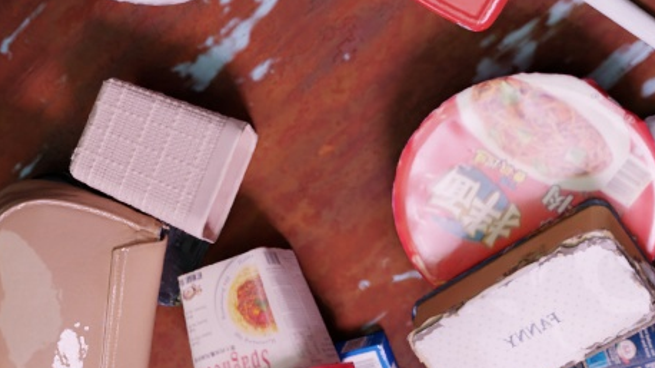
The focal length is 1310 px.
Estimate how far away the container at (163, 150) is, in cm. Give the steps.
Opposite edges: (86, 122), (239, 187)
Real size ≈ 12.4 cm
Size in the image = √((239 - 86)² + (187 - 122)²) = 166 px
Depth = focal length · real size / size in the image = 1310 · 12.4 / 166 = 97.9 cm
